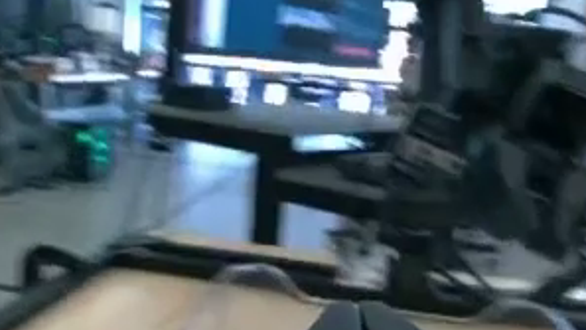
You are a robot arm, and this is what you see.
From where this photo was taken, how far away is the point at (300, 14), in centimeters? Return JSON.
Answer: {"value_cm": 148.9}
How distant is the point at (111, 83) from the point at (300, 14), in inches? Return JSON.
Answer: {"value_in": 158.4}
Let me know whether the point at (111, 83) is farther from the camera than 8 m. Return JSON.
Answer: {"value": false}
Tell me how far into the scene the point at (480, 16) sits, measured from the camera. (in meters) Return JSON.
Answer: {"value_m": 0.622}
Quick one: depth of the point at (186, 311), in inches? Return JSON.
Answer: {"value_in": 27.0}
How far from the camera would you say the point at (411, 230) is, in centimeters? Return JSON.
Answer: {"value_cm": 76.4}
